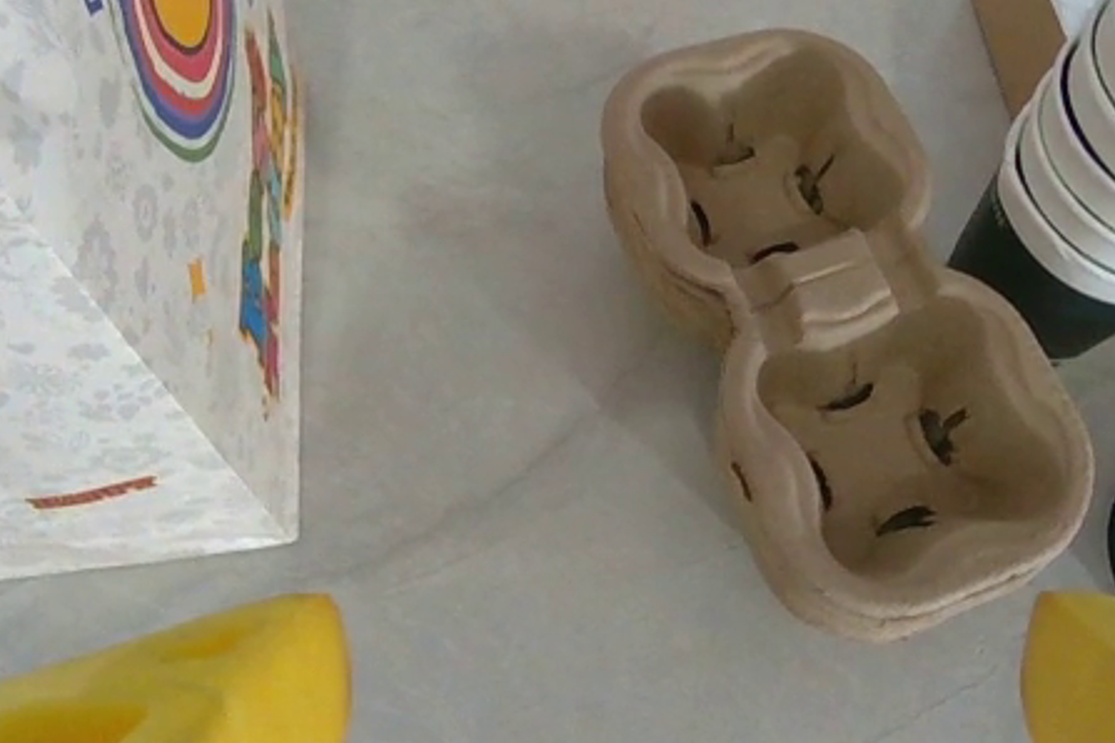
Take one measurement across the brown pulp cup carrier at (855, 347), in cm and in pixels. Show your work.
True size ~ 21.6 cm
Edges: (719, 41), (969, 604)
Size in pixels = sqrt((969 - 719)**2 + (604 - 41)**2) = 616 px
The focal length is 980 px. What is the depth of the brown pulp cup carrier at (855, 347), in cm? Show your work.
Depth = focal length * true size / size in pixels = 980 * 21.6 / 616 = 34.4 cm
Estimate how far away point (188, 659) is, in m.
0.077
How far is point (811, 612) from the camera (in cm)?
30.2
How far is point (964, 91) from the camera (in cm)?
49.0
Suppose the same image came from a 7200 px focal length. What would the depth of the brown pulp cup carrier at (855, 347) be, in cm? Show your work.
Depth = focal length * true size / size in pixels = 7200 * 21.6 / 616 = 252.5 cm
